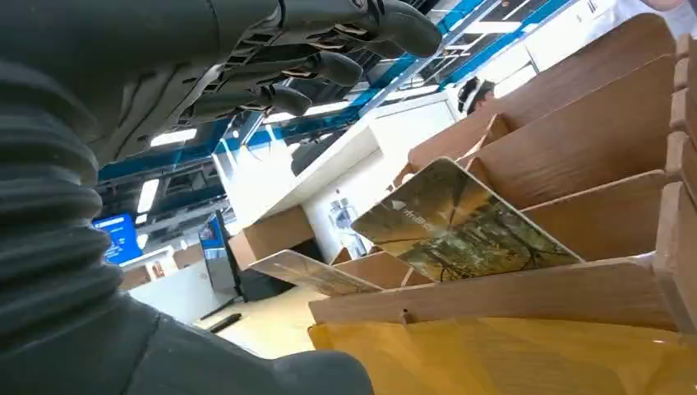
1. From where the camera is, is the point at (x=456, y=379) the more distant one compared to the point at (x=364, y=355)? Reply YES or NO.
NO
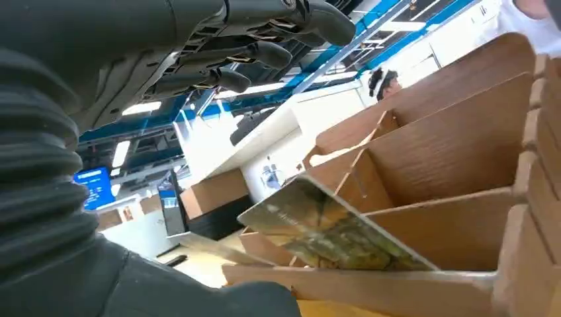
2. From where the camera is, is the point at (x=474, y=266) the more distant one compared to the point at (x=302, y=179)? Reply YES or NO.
YES
